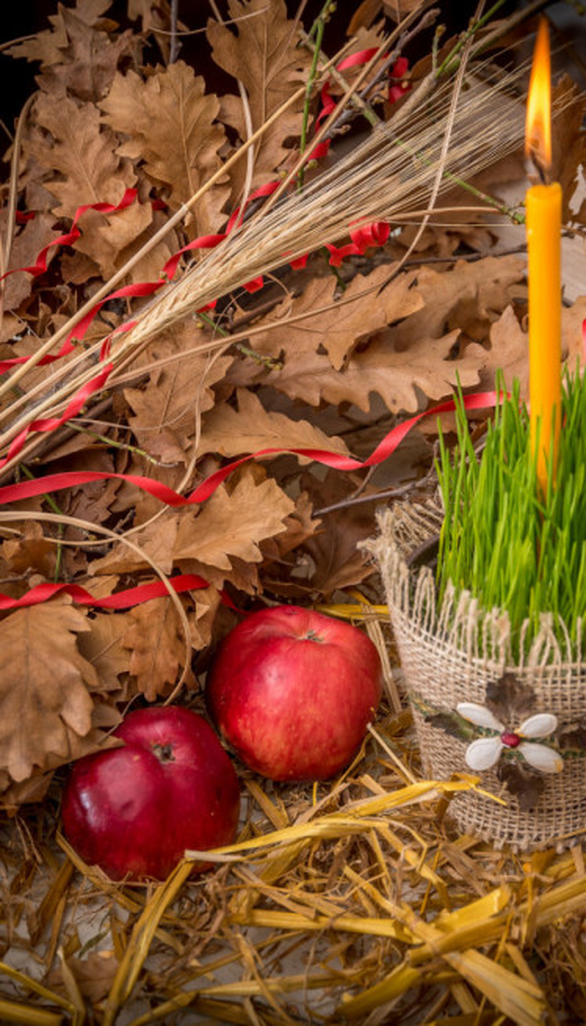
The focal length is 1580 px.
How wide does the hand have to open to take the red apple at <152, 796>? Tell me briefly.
Measured across, the red apple at <152, 796> comes to 7.0 cm.
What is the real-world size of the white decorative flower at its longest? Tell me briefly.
End to end, the white decorative flower spans about 4.4 cm.
